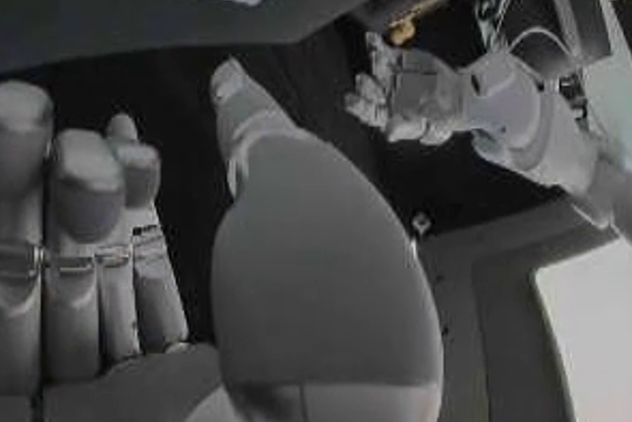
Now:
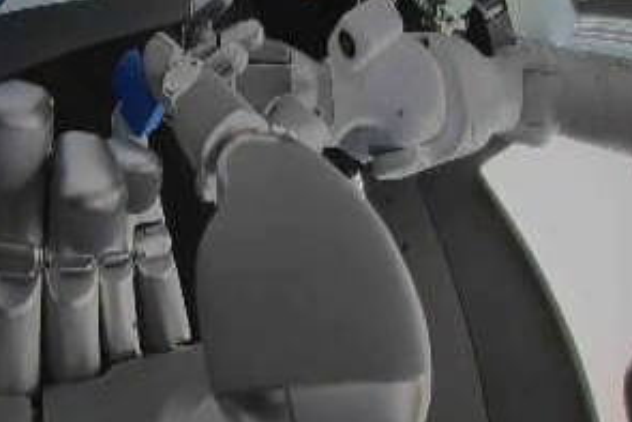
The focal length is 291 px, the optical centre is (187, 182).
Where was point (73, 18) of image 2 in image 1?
[230, 17]
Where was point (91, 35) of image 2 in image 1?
[232, 36]
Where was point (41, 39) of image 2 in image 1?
[198, 27]
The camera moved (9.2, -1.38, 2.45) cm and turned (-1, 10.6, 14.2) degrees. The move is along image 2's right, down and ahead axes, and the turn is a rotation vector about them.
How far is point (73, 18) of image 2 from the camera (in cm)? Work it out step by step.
Match in image 1: (230, 17)
Lens distortion: too large to triangulate
Depth ≈ 33.8 cm
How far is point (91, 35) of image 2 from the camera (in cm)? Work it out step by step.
Match in image 1: (232, 36)
Lens distortion: too large to triangulate
Depth ≈ 42.0 cm
